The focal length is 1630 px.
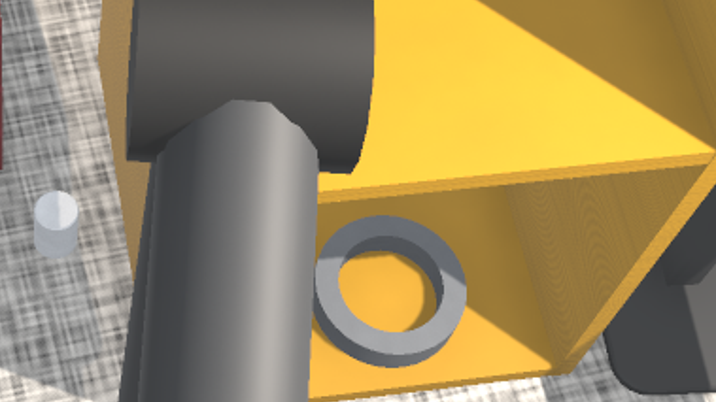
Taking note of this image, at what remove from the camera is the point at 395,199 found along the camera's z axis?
123.7cm

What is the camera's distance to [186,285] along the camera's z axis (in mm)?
405

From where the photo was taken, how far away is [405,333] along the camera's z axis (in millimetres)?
1158

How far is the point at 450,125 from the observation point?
90.2 centimetres

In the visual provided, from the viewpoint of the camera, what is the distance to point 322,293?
3.809ft

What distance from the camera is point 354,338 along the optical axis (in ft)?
3.770

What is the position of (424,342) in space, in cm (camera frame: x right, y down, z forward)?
(4.6, 9.9, 115.8)

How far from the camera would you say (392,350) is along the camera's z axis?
115.0cm

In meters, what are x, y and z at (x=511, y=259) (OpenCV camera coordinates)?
(0.113, 0.043, 1.230)

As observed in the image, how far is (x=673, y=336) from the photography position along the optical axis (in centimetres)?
122.9
